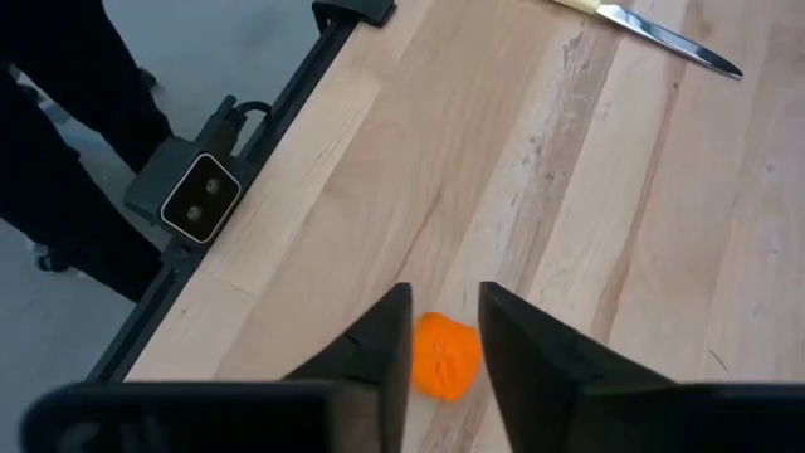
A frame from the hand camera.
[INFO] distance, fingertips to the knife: 11.6 in
